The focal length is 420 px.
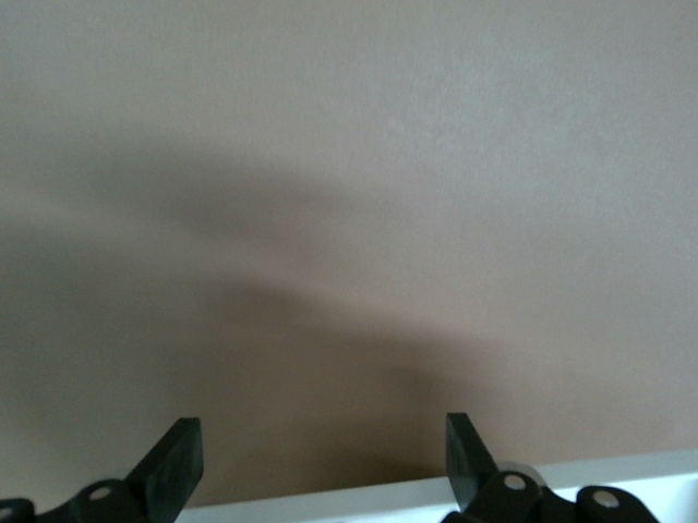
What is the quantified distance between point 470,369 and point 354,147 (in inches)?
6.61

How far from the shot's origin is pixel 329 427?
11.85 inches

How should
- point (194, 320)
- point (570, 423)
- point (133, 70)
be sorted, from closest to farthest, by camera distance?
1. point (133, 70)
2. point (194, 320)
3. point (570, 423)

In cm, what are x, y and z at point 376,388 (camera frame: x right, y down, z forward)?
(1.7, 8.5, 29.3)

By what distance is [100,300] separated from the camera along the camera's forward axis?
0.271 m

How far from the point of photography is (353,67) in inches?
9.35

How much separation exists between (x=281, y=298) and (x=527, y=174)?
171mm

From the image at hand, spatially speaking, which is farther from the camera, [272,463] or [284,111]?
[272,463]

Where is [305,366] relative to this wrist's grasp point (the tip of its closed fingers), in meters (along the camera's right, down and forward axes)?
(-0.021, 0.006, 0.123)

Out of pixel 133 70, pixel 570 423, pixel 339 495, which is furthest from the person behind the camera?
pixel 570 423

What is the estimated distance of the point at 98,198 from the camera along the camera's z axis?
0.834ft

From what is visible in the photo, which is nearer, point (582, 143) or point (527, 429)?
point (582, 143)

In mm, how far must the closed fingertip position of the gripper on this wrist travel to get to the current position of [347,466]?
170

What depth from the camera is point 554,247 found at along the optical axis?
0.268 metres

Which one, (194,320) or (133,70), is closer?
(133,70)

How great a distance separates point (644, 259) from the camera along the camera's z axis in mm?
272

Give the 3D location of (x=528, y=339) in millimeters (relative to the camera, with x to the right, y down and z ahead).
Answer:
(119, 50, 285)

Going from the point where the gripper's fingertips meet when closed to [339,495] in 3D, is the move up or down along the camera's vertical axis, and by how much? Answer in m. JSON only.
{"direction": "down", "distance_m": 0.037}

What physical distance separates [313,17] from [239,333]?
19.6 centimetres

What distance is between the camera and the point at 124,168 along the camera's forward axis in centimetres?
25.0

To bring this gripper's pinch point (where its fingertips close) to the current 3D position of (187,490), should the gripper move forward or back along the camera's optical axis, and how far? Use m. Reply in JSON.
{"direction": "back", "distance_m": 0.027}

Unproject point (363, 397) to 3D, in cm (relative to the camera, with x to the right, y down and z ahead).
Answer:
(0.8, 9.1, 29.5)

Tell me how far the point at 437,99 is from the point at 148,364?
9.91 inches

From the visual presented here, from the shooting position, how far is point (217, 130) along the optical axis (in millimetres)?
245

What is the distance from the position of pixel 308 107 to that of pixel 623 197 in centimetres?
20.1

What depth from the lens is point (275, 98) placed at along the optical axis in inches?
9.50

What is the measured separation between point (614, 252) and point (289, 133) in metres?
0.218
